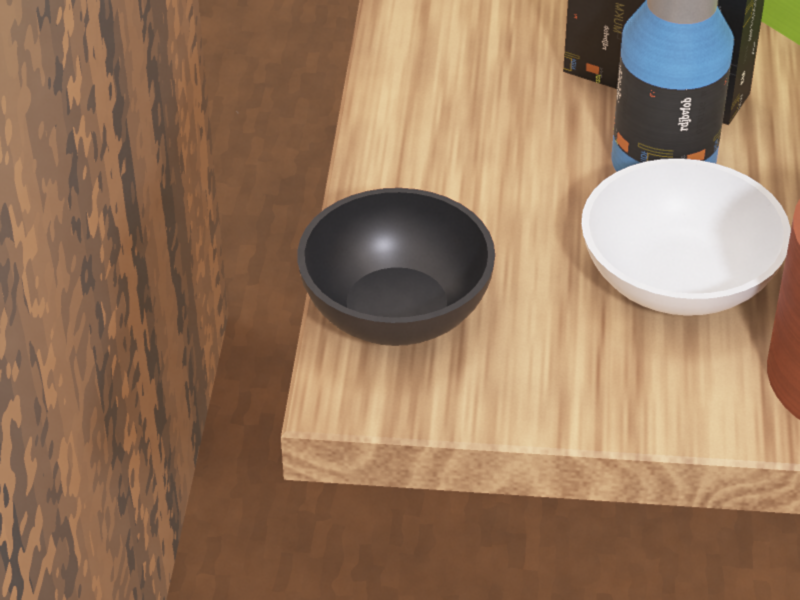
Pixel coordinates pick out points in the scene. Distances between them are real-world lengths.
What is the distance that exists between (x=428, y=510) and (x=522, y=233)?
29.93 inches

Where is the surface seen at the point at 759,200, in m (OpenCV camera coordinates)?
(0.155, -0.043, 0.838)

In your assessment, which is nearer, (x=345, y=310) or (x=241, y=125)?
(x=345, y=310)

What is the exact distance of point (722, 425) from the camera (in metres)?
0.779

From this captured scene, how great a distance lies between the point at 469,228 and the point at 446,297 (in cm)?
3.1

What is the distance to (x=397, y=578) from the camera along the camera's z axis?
1544 mm

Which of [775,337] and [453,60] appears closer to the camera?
[775,337]

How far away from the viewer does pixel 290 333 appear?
1740mm

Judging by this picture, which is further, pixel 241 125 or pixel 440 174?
pixel 241 125

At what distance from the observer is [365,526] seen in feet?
5.190

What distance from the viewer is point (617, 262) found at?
838 mm

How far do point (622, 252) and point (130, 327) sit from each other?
1.855 feet

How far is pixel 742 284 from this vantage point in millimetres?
827

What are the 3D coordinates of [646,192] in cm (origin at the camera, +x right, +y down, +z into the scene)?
(10.8, -4.7, 85.4)

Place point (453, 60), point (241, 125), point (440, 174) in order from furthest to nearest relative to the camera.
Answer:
point (241, 125)
point (453, 60)
point (440, 174)

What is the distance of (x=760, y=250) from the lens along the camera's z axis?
0.833 metres

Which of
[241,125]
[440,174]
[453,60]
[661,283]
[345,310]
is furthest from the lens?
[241,125]

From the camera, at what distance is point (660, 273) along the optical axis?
83.7cm

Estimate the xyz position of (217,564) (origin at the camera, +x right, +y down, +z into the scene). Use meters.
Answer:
(-0.146, 0.212, 1.555)

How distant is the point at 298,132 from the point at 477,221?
1.140 metres

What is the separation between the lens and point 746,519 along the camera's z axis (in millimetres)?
1585

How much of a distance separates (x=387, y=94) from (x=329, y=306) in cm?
18.1

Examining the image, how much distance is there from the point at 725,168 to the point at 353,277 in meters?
0.169
